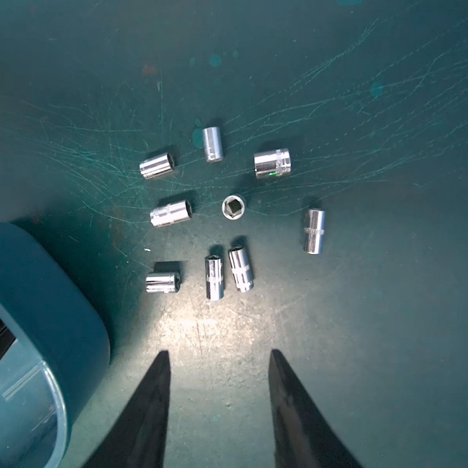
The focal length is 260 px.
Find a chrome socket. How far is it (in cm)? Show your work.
Position in the image: (172, 213)
Endpoints: (150, 219), (190, 208)
Apparent span = √((190 - 150)² + (219 - 208)²) = 41 px
Actual span ≈ 2.8 cm
Distance = focal length × actual span / apparent span = 260 × 2.8 / 41 = 17.8 cm
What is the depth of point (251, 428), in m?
0.193
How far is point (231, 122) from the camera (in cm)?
17.1
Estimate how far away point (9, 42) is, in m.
0.189
